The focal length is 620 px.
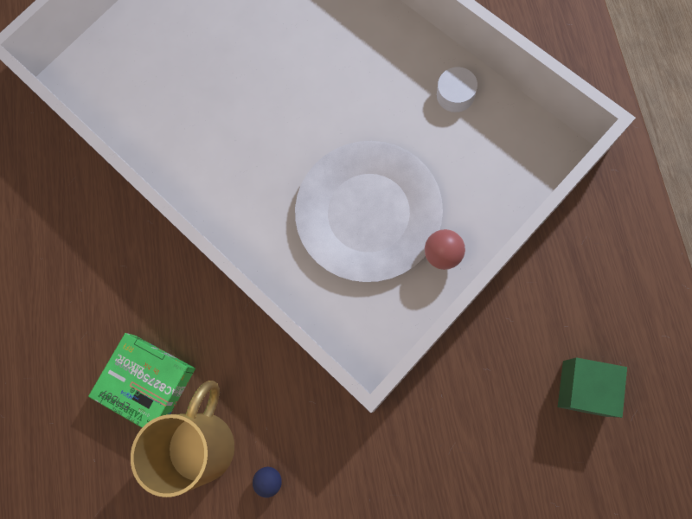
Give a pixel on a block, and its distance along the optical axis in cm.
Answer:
(592,387), 59.7 cm

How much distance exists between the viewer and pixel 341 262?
0.679 metres

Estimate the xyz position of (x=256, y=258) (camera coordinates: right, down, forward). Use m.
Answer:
(-0.102, -0.001, 0.700)

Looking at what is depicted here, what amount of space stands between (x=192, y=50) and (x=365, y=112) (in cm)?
23.4

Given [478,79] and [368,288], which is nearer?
[368,288]

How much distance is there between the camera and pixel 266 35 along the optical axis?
0.765 meters

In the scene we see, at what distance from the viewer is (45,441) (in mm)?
674

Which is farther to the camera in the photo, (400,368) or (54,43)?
(54,43)

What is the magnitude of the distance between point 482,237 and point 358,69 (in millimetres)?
253

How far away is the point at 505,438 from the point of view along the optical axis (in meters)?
0.638

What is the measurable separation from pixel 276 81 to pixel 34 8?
0.289 m

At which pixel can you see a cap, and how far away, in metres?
(457, 89), 0.702 metres

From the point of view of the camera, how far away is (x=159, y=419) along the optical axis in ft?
1.881

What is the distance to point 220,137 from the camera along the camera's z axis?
0.738 m

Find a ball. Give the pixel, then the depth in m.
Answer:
[266,482], 0.618 m

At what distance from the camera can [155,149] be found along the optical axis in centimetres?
74.1

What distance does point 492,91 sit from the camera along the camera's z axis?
725 millimetres

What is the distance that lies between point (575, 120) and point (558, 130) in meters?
0.024

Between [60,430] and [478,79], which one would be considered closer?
[60,430]

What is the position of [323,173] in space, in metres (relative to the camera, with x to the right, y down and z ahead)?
(-0.025, -0.098, 0.704)
